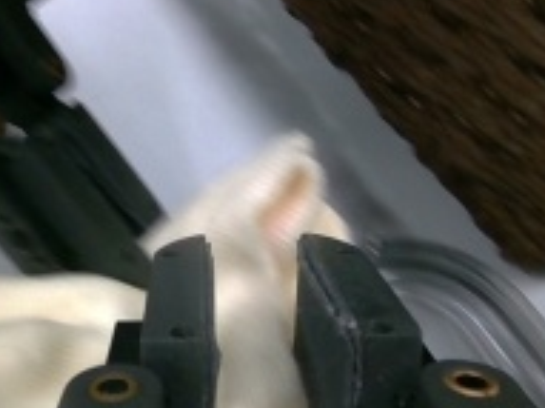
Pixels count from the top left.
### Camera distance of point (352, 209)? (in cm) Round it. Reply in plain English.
I'd say 16cm.

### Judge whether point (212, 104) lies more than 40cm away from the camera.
nope

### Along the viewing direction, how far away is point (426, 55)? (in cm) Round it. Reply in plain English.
Depth: 15cm.

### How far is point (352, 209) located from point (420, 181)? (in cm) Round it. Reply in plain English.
About 2cm.

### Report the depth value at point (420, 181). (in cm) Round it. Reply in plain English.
Point (420, 181) sits about 17cm away.

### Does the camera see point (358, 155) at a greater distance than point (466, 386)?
yep

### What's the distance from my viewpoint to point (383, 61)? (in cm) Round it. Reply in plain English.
Around 16cm.

